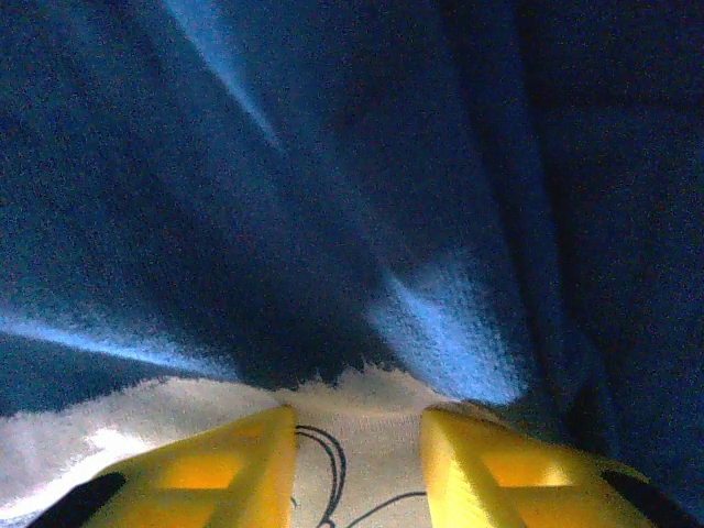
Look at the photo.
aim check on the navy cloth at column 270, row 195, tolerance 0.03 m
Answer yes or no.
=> no
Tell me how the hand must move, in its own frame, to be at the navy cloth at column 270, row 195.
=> left 0.016 m / up 0.050 m / forward 0.007 m
